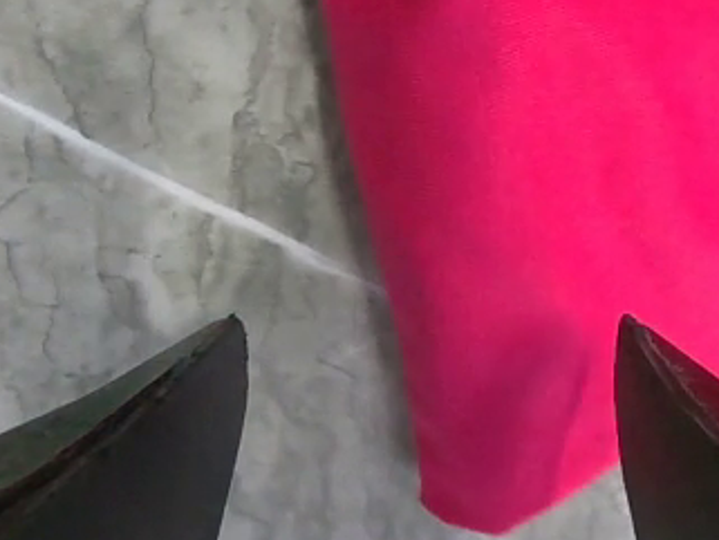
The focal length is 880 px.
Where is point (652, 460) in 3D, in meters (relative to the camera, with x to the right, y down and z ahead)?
(0.039, 0.025, 0.115)

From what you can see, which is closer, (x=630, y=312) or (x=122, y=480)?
(x=122, y=480)

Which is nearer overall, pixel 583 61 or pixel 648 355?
pixel 648 355

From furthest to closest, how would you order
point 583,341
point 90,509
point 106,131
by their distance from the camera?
1. point 583,341
2. point 106,131
3. point 90,509

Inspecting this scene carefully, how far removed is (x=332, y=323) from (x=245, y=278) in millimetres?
19

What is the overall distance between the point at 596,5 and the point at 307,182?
2.30 inches

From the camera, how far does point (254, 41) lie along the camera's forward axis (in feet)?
0.472

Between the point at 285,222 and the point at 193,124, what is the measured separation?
0.023 metres

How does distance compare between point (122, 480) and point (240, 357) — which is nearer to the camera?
point (122, 480)

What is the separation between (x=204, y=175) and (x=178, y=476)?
2.08 inches

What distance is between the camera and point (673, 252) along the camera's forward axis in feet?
0.550

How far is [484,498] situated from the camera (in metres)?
0.177

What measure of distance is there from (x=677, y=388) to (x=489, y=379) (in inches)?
2.35

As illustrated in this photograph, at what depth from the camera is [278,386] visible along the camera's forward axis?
0.168 meters

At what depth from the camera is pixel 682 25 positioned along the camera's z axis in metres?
0.152

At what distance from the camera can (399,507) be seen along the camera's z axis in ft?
0.612

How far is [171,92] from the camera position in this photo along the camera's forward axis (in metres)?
0.144

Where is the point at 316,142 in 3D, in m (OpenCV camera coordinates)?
(-0.007, -0.022, 0.153)

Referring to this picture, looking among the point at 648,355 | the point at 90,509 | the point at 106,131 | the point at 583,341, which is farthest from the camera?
the point at 583,341

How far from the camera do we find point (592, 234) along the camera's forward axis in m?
0.160

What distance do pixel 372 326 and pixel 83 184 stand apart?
0.057 metres

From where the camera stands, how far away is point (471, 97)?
142 mm

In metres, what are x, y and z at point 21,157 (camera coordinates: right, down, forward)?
(-0.052, -0.017, 0.141)
